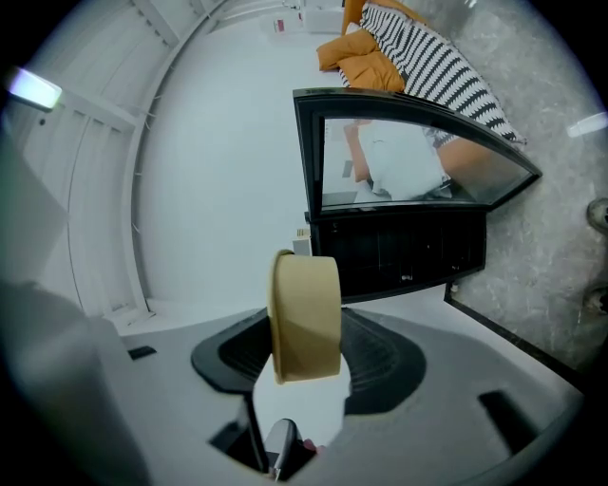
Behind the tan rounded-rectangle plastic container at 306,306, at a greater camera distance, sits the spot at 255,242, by 0.81 metres.
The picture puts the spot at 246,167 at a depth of 0.86 metres.
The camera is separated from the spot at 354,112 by 0.16 metres.
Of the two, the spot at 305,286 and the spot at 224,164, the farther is the spot at 224,164.
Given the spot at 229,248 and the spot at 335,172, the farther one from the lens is the spot at 229,248.
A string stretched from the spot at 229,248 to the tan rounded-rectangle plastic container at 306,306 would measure 0.97 metres.
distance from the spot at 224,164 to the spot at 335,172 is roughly 0.92 metres
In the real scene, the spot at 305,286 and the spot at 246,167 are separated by 1.01 metres, point to point.
